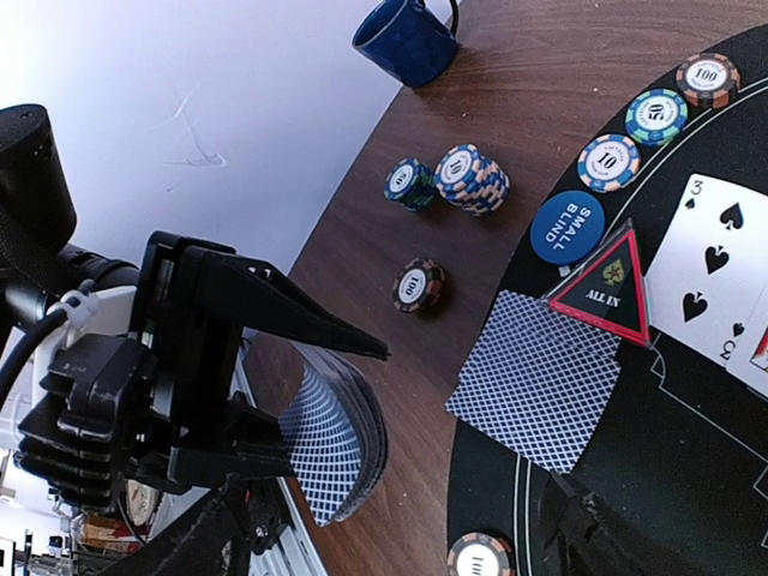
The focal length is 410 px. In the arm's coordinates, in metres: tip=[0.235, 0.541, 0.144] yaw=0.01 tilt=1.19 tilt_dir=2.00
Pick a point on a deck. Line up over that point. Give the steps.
Deck: pixel (336, 450)
Where the gripper would land: (578, 498)
Gap right in the picture: about -0.034 m
Gap up in the picture: about 0.019 m
Picture right, in the arm's axes = (cos(yaw), sin(yaw)) = (cos(0.01), sin(0.01)) = (1.000, 0.010)
Picture up, in the arm's axes = (-sin(yaw), cos(yaw)) = (-0.010, 1.000)
Move = gap right * picture right + gap up * picture up = -0.034 * (1.000, 0.010) + 0.019 * (-0.010, 1.000) = (-0.034, 0.019) m
Goal = tip + move = (0.235, 0.541) + (-0.034, 0.019) = (0.201, 0.560) m
Length of the move = sqrt((-0.034)^2 + 0.019^2) = 0.039 m
Lined up already (within 0.02 m)? 0.039 >= 0.02, so no
